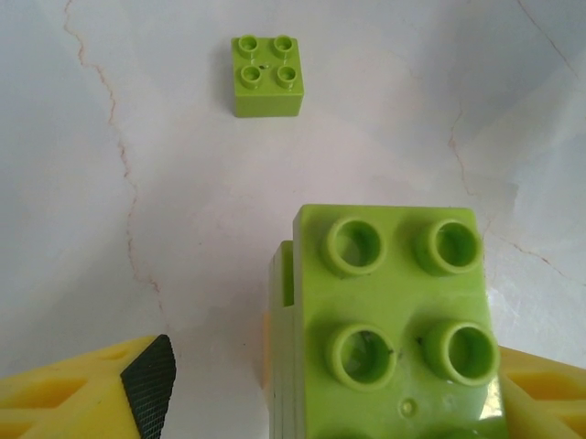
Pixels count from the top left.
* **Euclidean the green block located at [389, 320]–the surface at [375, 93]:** 16 cm
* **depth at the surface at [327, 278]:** 6 cm
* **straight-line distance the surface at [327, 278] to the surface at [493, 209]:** 16 cm
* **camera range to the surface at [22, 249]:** 15 cm
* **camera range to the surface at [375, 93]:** 19 cm
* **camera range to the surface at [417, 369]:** 6 cm
